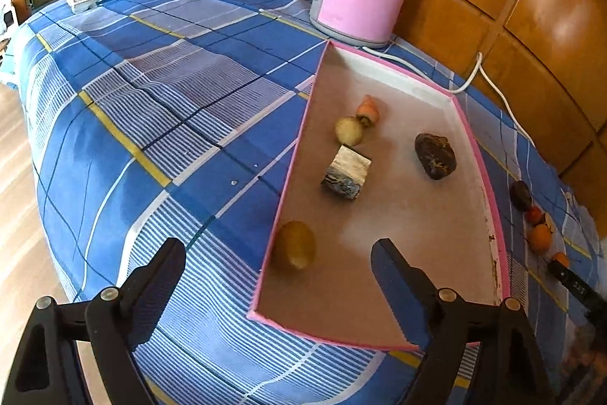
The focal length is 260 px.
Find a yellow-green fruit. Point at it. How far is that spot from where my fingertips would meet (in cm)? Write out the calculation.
Where the fingertips would meet: pixel (277, 235), depth ~ 13.1 cm
Yellow-green fruit: pixel (294, 250), depth ~ 12.2 cm
Forward = object depth - fingertip depth = 12.2 - 13.1 = -0.9 cm
Right of the fingertips ~ 0.9 cm
Down from the fingertips ~ 0.6 cm
Total distance = sqrt(forward**2 + right**2 + down**2) = sqrt((-0.9)**2 + 0.9**2 + 0.6**2) = 1.4 cm
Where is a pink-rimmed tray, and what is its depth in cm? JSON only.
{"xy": [486, 177], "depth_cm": 18.6}
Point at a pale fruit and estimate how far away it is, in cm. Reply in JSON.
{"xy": [349, 129], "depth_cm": 19.1}
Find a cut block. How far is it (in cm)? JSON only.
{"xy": [347, 170], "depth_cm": 15.5}
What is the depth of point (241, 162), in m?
0.178
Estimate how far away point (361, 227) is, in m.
0.163
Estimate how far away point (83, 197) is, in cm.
16.4
